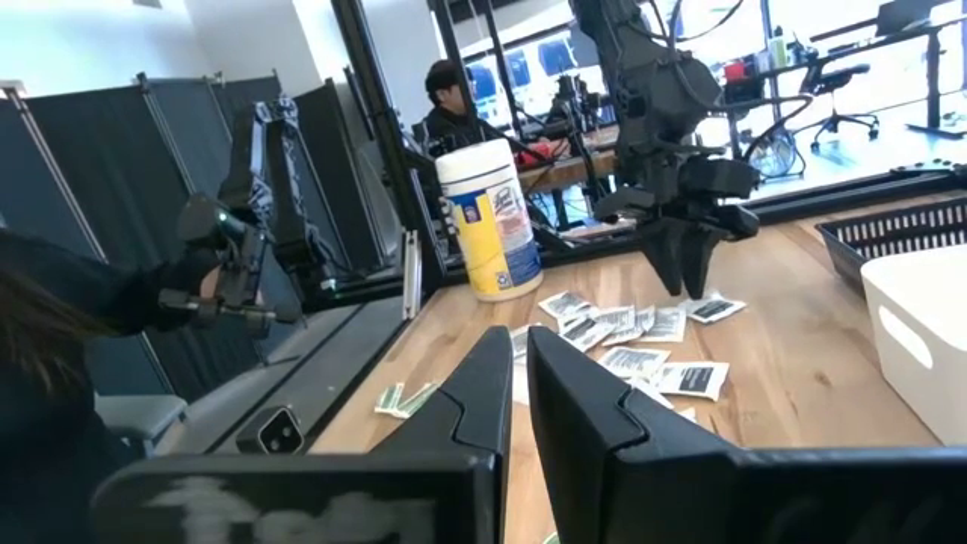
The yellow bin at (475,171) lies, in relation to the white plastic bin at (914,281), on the left side of it in the image.
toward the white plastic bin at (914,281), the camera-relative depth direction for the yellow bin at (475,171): closer
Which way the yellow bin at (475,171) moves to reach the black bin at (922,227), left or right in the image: right.
